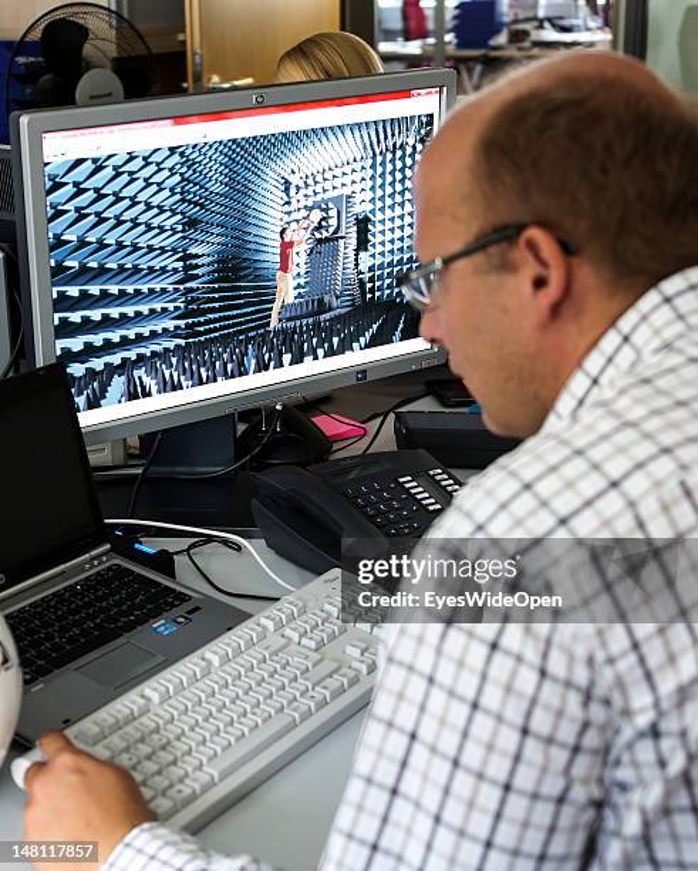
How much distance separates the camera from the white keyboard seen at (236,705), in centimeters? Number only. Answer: 182
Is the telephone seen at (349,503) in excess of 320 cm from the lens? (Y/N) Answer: N
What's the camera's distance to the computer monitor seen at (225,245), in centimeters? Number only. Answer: 220
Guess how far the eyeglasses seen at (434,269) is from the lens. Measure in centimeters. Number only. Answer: 161
